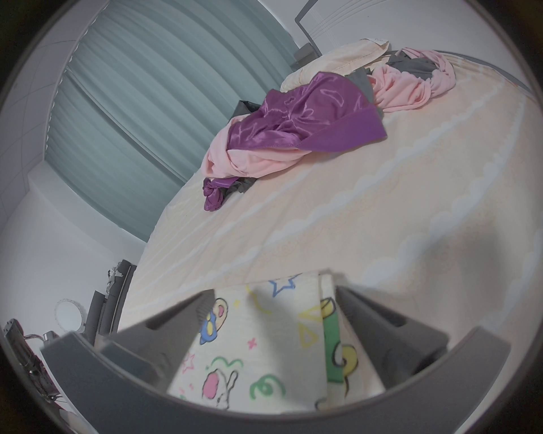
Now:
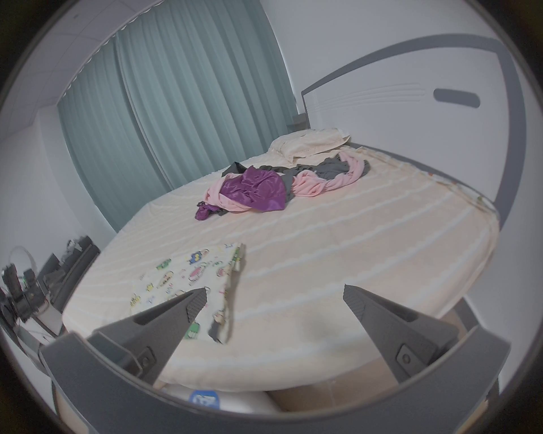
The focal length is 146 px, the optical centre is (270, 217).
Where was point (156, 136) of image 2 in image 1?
[147, 134]
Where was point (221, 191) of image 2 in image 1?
[229, 147]
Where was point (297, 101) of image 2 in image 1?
[294, 35]
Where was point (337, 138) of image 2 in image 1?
[374, 48]
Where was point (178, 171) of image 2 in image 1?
[183, 160]
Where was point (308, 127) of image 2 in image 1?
[319, 56]
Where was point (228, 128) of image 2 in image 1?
[222, 91]
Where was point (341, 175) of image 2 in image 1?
[437, 73]
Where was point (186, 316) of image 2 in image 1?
on the gripper
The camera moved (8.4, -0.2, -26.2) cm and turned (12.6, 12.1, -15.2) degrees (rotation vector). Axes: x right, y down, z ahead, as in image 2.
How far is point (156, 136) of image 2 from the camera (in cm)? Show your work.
Same point in image 1: (147, 134)
Lens distortion: too large to triangulate
Depth by eye: about 127.3 cm
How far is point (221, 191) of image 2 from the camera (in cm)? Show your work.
Same point in image 1: (229, 147)
Lens distortion: too large to triangulate
Depth by eye: about 51.4 cm
